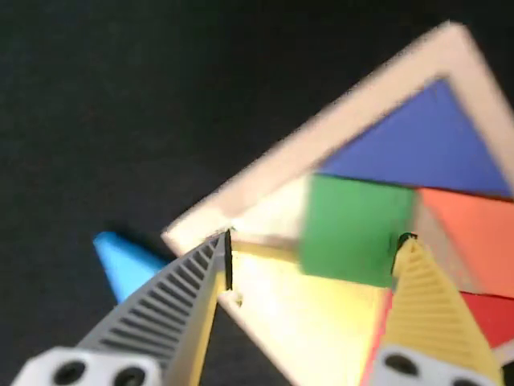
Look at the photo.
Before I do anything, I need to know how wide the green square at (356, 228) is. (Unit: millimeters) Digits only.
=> 34
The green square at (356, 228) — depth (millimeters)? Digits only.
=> 131
